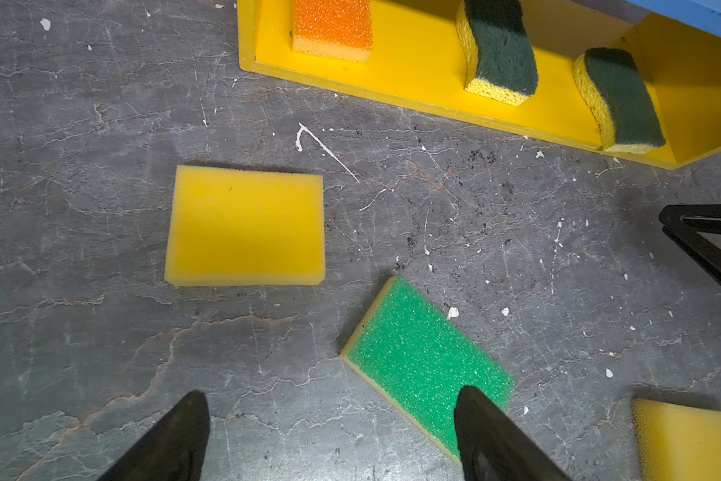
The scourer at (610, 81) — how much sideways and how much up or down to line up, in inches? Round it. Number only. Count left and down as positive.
(-12, -3)

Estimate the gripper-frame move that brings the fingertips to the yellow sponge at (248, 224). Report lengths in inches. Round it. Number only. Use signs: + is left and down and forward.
(2, 0, 5)

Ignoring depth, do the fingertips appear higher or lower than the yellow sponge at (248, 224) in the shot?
lower

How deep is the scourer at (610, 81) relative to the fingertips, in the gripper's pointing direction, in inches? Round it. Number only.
12

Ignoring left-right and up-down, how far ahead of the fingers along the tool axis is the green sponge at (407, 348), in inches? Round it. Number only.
4

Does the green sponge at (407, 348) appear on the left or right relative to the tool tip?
right

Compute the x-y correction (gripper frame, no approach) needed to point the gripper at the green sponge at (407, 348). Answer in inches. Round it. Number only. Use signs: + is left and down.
(-2, 3)

